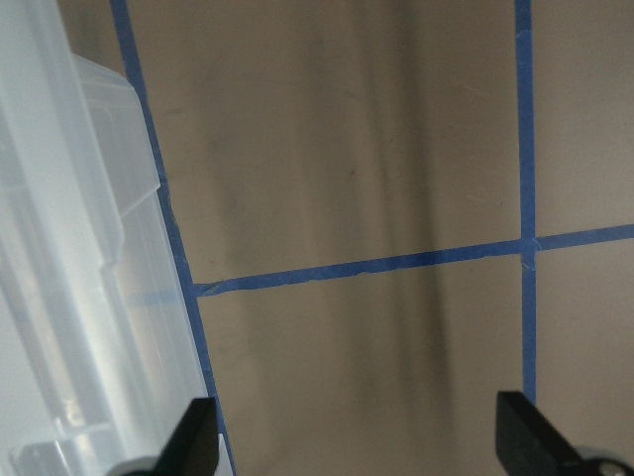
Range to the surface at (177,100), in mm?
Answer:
The surface at (177,100) appears at a camera distance of 285 millimeters.
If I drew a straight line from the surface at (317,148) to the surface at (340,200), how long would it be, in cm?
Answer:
A string stretched from the surface at (317,148) to the surface at (340,200) would measure 3.8 centimeters.
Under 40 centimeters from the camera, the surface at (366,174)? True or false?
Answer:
True
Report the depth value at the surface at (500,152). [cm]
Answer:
In this image, the depth of the surface at (500,152) is roughly 30.0 centimeters.
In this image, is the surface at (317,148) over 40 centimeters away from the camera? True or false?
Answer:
False
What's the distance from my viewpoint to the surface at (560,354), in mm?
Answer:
The surface at (560,354) appears at a camera distance of 343 millimeters.
